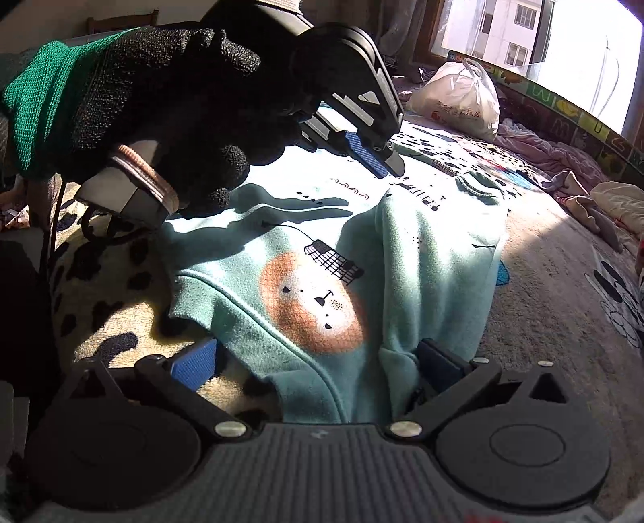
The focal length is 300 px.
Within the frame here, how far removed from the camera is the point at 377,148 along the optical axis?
7.54 inches

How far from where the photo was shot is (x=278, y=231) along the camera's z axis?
0.20m

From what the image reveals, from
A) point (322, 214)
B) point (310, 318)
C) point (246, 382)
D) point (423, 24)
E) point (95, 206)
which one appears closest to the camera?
point (95, 206)

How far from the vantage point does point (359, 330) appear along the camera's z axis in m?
0.15

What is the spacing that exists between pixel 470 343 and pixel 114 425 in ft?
0.54

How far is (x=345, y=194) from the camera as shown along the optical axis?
26.1cm

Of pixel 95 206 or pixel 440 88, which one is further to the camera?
pixel 440 88

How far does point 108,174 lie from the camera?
0.302 feet

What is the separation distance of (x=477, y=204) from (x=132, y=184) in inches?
12.04

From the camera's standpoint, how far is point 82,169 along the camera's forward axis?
9.3 centimetres

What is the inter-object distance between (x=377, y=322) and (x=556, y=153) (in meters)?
1.33

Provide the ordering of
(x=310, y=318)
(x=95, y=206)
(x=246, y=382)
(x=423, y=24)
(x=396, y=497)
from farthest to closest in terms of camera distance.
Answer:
(x=423, y=24) > (x=310, y=318) > (x=246, y=382) > (x=95, y=206) > (x=396, y=497)

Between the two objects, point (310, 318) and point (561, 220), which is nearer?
point (310, 318)

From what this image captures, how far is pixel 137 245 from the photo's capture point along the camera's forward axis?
17.9cm

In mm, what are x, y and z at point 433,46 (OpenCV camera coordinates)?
(724, -1428, 1398)

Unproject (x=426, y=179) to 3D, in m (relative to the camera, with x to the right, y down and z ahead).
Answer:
(0.130, -0.112, 0.335)

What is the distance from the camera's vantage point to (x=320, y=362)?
5.38 inches

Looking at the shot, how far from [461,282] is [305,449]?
0.16m

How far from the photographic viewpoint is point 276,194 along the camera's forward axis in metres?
0.24

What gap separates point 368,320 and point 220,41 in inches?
6.12

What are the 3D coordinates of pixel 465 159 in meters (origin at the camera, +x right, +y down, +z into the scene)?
(0.311, -0.240, 0.550)

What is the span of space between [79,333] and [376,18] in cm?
219.5
